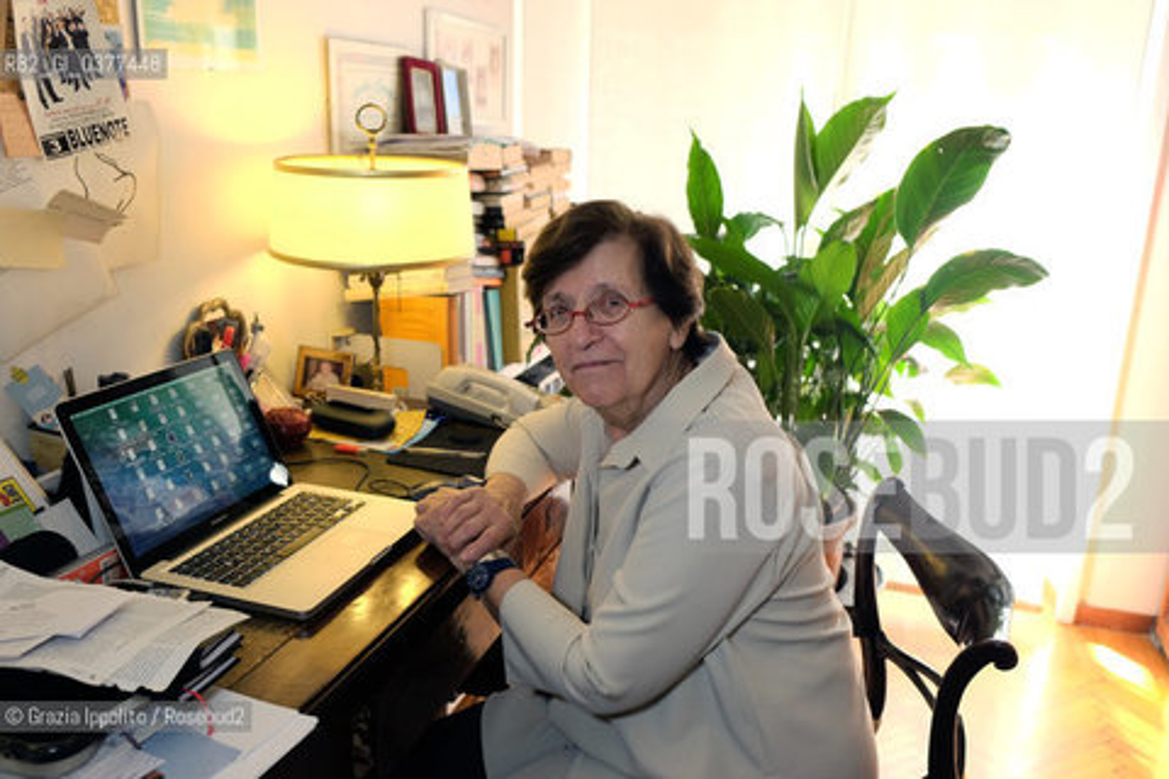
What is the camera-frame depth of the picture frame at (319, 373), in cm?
190.6
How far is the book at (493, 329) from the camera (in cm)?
238.6
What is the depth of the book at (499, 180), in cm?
226.8
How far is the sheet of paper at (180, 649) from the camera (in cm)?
84.5
